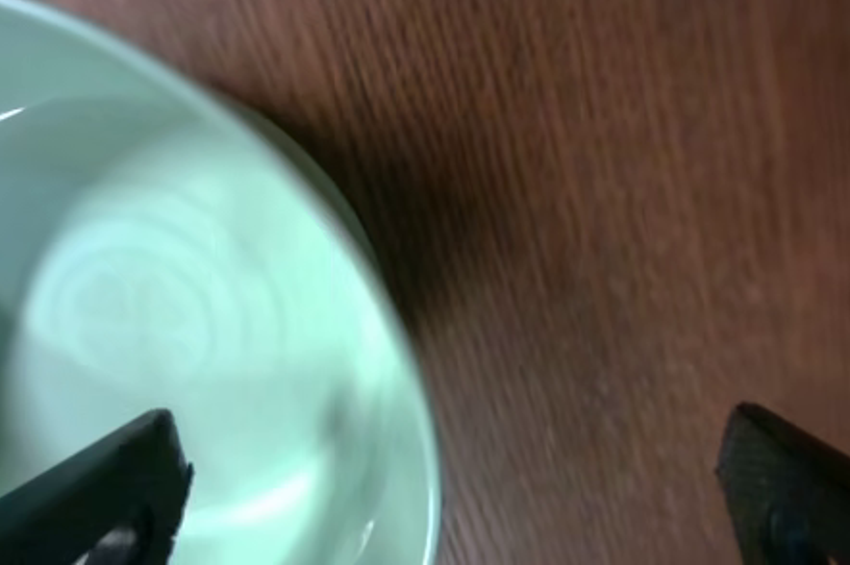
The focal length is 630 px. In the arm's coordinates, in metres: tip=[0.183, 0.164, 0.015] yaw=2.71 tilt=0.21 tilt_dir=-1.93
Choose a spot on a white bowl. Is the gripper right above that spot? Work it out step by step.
White bowl: pixel (104, 264)
Where the gripper would land: (457, 356)
Offset right in the image ≈ -0.067 m
Offset up in the image ≈ 0.019 m
Image right, in the arm's axes = (cos(yaw), sin(yaw)) = (cos(2.71), sin(2.71)) = (-0.908, 0.418)
Image up, in the arm's axes = (-sin(yaw), cos(yaw)) = (-0.418, -0.908)
Move = offset right * image right + offset up * image up = -0.067 * (-0.908, 0.418) + 0.019 * (-0.418, -0.908) = (0.053, -0.045) m
Target = tip + move = (0.183, 0.164) + (0.053, -0.045) = (0.236, 0.119) m
Distance to move = sqrt(0.053^2 + (-0.045)^2) = 0.070 m
Lined up (within 0.02 m)? 0.070 >= 0.02, so no
